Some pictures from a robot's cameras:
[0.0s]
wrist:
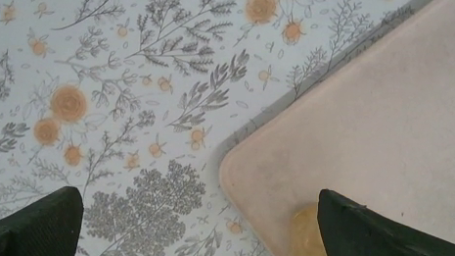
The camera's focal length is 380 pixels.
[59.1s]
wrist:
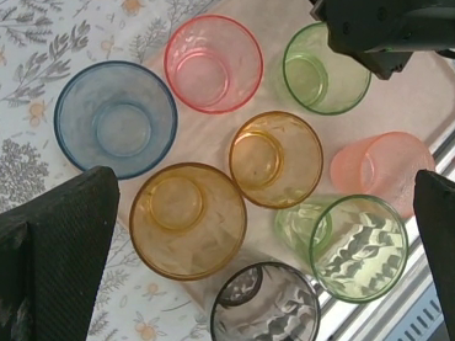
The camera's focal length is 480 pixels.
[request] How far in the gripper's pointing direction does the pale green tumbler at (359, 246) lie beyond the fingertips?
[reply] Looks like 3.4 in.
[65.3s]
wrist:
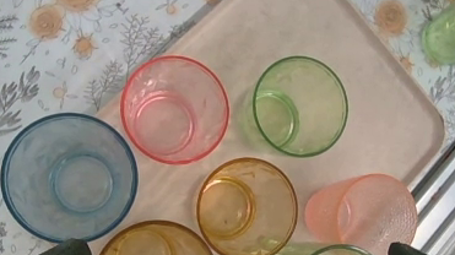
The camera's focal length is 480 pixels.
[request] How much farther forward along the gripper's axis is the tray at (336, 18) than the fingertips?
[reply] Approx. 14.9 in.
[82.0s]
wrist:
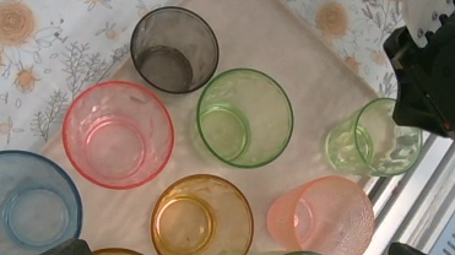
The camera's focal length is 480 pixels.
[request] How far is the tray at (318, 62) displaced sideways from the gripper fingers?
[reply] Roughly 3.4 in right for the tray at (318, 62).
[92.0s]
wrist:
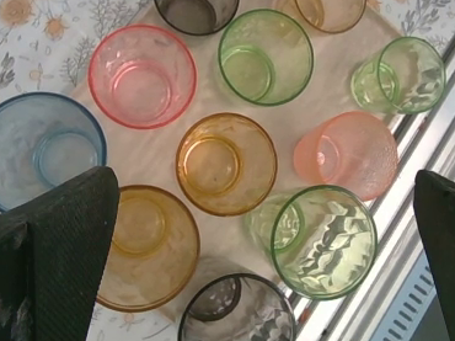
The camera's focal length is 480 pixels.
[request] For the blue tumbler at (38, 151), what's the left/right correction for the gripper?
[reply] I'd say 6.6 in left.
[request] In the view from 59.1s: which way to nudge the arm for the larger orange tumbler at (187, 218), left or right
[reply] That's left.
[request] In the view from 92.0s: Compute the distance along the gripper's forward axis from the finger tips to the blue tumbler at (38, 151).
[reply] Something like 5.0 in.
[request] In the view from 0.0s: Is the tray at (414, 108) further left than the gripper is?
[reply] nope
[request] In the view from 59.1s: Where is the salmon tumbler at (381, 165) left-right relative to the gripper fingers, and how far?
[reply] Around 4.1 in right.
